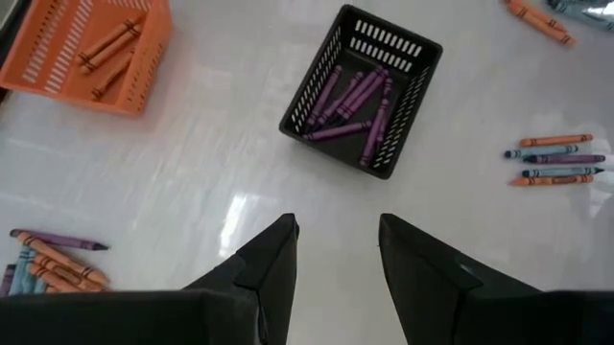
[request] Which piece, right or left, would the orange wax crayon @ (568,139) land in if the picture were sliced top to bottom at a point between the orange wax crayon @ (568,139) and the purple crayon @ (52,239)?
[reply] Right.
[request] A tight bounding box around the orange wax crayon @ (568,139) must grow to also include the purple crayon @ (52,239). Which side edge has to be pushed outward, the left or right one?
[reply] Left.
